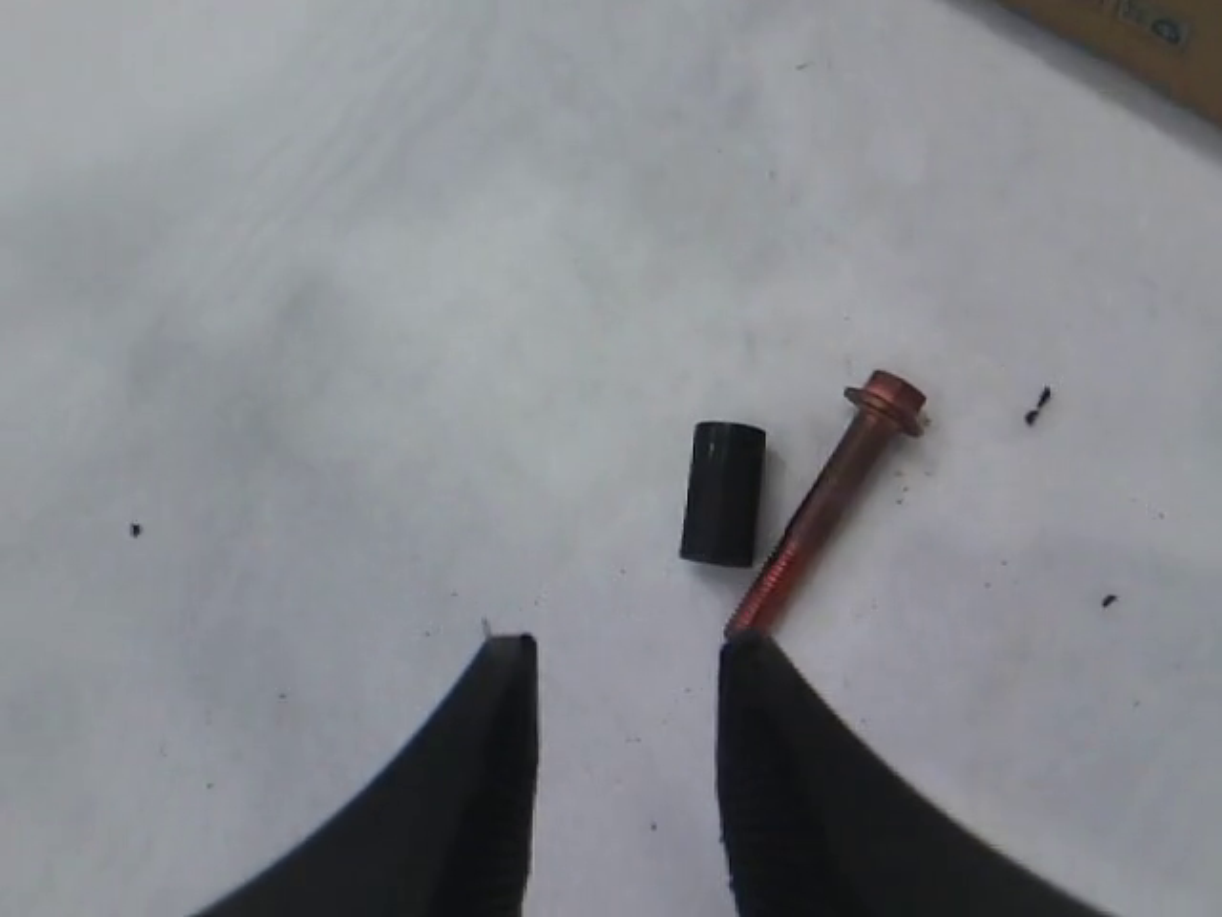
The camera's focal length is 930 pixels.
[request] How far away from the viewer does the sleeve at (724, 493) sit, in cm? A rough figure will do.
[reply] Estimated at 22 cm.
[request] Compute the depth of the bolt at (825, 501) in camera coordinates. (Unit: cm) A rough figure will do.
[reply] Roughly 22 cm.
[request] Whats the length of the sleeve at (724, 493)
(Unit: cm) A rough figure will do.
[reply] close to 3 cm
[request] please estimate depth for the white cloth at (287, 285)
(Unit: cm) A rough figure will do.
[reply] Around 27 cm.
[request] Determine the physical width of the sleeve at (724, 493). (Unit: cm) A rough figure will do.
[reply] Around 2 cm, I'd say.
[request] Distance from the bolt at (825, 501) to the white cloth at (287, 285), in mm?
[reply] Approximately 167 mm.
